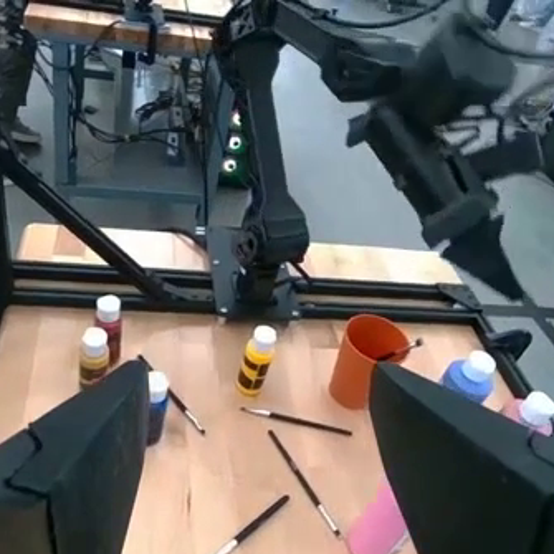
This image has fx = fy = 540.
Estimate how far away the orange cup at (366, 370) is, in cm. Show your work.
Physical span ≈ 11.9 cm
Edges: (354, 408), (383, 320)
Apparent span = √((383 − 354)² + (408 − 320)²) = 93 px
Distance = focal length × physical span ÷ apparent span = 540 × 11.9 ÷ 93 = 69.1 cm
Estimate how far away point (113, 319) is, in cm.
63.7
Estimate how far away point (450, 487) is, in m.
0.078
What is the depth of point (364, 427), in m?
0.680
